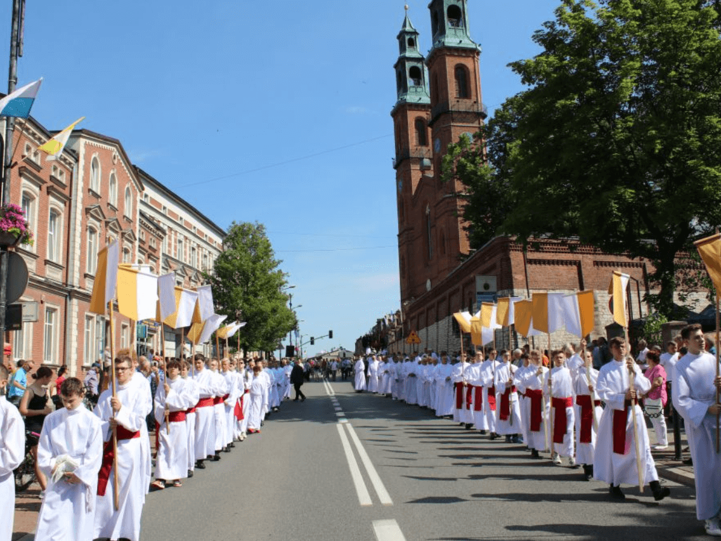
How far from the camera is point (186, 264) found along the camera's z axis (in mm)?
52207

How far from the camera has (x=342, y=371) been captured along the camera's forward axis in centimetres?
6392

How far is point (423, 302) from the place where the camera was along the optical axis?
56.5 m

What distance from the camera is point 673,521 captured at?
7277mm

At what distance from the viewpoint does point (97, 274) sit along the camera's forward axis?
8365 mm

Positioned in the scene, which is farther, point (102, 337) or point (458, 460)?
point (102, 337)

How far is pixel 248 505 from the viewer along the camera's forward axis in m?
8.45

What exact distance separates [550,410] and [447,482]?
271 cm

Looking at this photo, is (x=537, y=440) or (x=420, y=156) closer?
(x=537, y=440)

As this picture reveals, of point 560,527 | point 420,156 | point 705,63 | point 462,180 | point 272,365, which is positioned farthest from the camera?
point 420,156

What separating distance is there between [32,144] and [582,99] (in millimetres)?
19768

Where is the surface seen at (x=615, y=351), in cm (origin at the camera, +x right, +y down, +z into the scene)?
(316, 101, 902)

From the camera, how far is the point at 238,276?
2091 inches

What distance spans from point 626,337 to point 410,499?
353 centimetres

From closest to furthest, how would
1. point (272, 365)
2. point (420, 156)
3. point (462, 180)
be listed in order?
point (272, 365) < point (462, 180) < point (420, 156)

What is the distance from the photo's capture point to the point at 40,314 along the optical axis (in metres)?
26.3

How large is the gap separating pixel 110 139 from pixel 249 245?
69.7 feet

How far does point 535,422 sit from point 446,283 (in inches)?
1322

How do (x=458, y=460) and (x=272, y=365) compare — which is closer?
(x=458, y=460)

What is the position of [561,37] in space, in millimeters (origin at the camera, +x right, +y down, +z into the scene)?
(6095, -7060, 21998)

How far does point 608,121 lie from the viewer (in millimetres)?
21166

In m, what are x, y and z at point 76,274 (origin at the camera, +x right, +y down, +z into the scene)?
(-11.95, 0.19, 30.00)

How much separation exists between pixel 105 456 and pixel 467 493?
14.2ft
